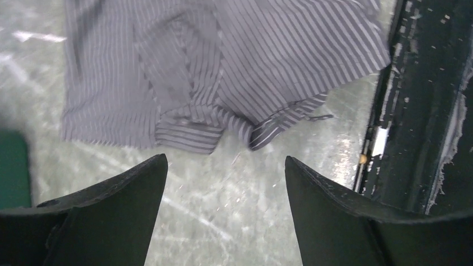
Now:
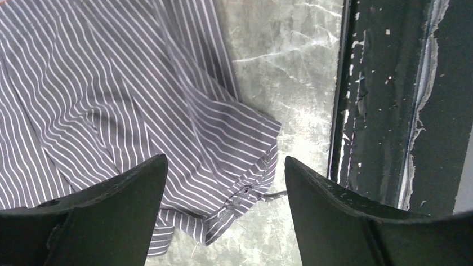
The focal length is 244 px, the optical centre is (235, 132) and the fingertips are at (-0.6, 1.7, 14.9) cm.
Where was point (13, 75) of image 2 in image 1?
out of view
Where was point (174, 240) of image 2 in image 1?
[219, 146]
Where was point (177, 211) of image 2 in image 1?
[231, 113]
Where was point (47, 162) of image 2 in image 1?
[133, 57]
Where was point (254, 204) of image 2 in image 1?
[298, 122]
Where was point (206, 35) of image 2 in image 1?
out of view
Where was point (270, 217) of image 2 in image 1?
[310, 139]
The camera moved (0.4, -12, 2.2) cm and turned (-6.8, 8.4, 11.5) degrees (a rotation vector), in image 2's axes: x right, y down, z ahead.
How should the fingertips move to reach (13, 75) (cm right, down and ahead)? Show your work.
Same point in image 1: out of view, so can't triangulate
Estimated depth: about 20.7 cm
Right of the camera: about -19.1 cm
Down from the camera: about -5.0 cm
Offset = (right, down, depth) - fingertips = (-19.1, -5.0, 20.7) - (-0.6, 1.7, 14.9) = (-18.5, -6.7, 5.8) cm
Is that point where the fingertips would close? no
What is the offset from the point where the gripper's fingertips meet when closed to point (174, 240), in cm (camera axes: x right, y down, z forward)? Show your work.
Same point in image 1: (219, 146)
Lens distortion: small
Without the rotation = (219, 146) rotated by (6.8, -8.4, -11.5) degrees = (183, 124)
Shift in y = 124 - 240 = -116 px
Pixels from centre = 124 - 132 = -8 px
Depth = (focal length * move down - pixels from centre * move ahead) / shift = (244 * (-12) - (-8) * 2.2) / (-116) = (-2928 - (-17.6)) / (-116) = -2910.4 / (-116) = 25.1 cm
Right of the camera = (x - centre x) * depth / focal length = (174 - 235) * 25.1 / 244 = -6.3 cm
Down from the camera = (y - centre y) * depth / focal length = (240 - 132) * 25.1 / 244 = 11.1 cm
Offset = (right, down, depth) - fingertips = (-6.3, 11.1, 25.1) - (-0.6, 1.7, 14.9) = (-5.7, 9.4, 10.2) cm
Is that point where the fingertips would close? no
